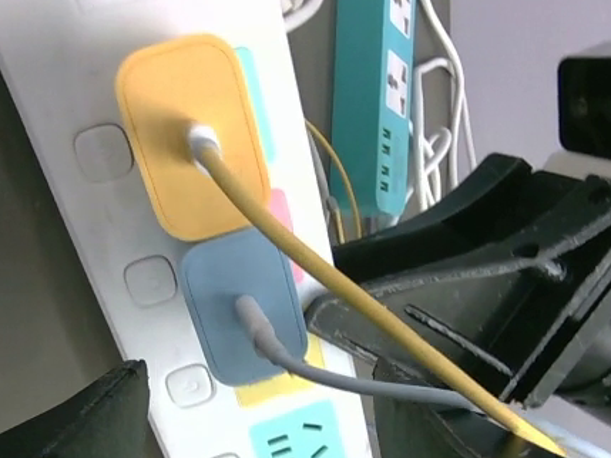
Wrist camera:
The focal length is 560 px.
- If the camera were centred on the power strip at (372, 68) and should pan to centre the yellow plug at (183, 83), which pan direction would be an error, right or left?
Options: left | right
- right
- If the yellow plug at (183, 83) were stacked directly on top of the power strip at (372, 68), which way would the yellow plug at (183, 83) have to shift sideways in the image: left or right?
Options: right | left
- right
